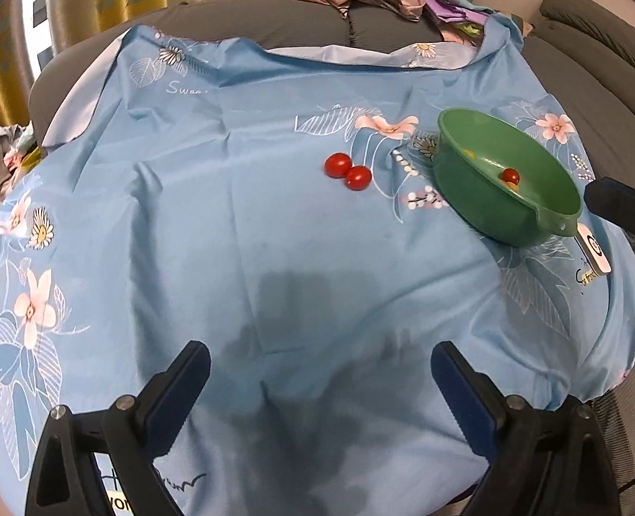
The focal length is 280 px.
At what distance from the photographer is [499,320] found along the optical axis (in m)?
0.184

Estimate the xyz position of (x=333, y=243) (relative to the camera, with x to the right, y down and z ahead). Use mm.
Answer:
(14, -13, 243)

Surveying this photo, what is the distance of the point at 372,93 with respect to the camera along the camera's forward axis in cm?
44.7

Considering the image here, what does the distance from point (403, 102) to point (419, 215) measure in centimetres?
31.4

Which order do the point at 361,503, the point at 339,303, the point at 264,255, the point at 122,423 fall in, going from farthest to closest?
1. the point at 264,255
2. the point at 339,303
3. the point at 361,503
4. the point at 122,423

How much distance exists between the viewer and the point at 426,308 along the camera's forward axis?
184mm

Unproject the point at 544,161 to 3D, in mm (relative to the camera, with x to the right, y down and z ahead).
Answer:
(319, -140, 276)

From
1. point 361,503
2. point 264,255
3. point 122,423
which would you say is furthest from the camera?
point 264,255

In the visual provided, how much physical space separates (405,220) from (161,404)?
0.803ft

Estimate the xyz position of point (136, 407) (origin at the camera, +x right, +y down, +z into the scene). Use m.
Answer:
(-0.054, 0.044, 0.061)

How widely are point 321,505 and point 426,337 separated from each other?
0.438 feet

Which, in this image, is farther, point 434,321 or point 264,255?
point 264,255

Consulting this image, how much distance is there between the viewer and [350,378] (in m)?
0.152

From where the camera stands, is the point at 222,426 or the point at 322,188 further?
the point at 322,188

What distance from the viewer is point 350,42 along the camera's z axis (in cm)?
51.1

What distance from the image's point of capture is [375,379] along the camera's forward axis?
6.23 inches

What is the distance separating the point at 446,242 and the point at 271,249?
15.2cm

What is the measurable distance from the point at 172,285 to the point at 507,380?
0.287 metres

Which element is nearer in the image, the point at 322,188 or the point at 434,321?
the point at 434,321

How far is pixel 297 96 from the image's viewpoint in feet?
1.378

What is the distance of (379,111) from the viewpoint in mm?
382

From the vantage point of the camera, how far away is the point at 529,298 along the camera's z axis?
21.6 centimetres

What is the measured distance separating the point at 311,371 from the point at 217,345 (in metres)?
0.073
